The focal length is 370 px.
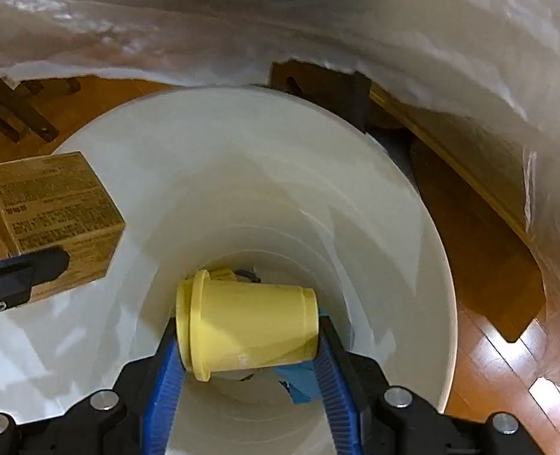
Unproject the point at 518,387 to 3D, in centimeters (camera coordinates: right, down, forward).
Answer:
(63.6, 40.5, 76.4)

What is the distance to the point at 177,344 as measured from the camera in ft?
0.31

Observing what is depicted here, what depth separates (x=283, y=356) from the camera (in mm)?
103

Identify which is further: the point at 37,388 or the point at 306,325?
the point at 37,388

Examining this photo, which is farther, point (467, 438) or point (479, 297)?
point (479, 297)

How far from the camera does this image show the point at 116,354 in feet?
0.87

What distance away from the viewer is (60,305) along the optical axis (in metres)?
0.23

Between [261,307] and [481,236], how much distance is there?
0.94 m

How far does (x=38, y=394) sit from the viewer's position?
0.599ft

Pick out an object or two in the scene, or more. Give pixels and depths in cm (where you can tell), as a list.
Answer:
- bin [414, 209]
- pale yellow plastic cup [245, 327]: 9.9 cm

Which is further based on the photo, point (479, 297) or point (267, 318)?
point (479, 297)

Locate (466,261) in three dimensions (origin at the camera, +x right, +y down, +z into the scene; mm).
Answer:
(478, 82, 867)

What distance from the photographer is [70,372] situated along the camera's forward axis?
0.22 m

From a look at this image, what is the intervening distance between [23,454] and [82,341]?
0.22 m

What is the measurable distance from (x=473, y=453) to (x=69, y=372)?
253 mm

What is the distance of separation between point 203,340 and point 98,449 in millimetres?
46

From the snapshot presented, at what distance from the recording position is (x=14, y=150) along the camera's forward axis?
1.31 meters

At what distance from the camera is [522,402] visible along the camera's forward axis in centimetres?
74.8
